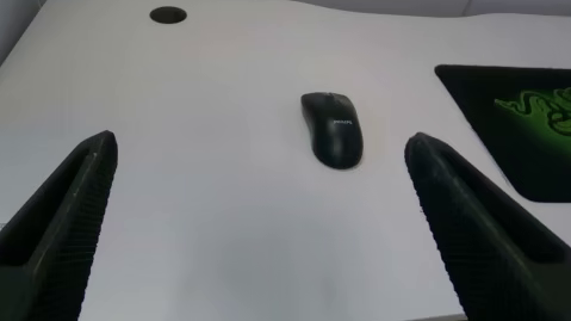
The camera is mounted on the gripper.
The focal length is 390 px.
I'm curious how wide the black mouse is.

approximately 5.2 centimetres

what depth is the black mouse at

approximately 42.4 centimetres

